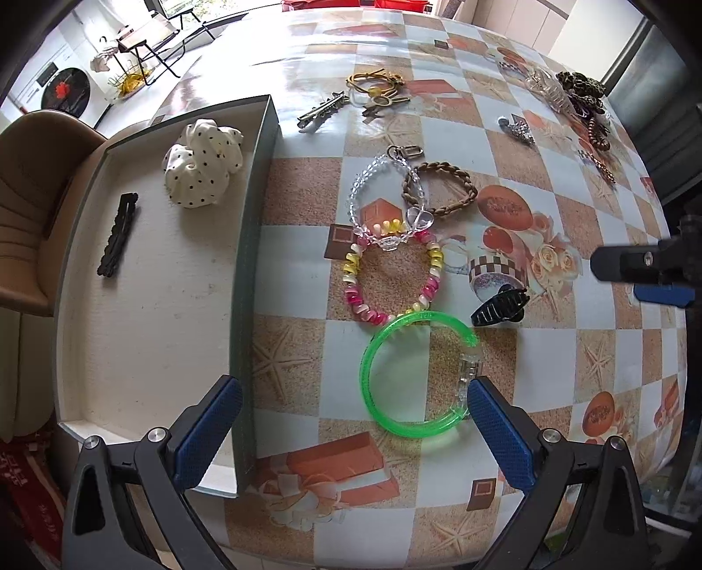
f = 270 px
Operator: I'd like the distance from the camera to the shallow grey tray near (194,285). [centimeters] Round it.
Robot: roughly 17 centimeters
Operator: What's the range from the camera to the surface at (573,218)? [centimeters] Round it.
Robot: roughly 19 centimeters
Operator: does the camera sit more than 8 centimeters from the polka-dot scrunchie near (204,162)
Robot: yep
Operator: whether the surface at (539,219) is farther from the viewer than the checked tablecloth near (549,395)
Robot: yep
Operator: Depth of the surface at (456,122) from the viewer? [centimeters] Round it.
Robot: roughly 20 centimeters
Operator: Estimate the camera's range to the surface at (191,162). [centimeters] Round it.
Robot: roughly 15 centimeters
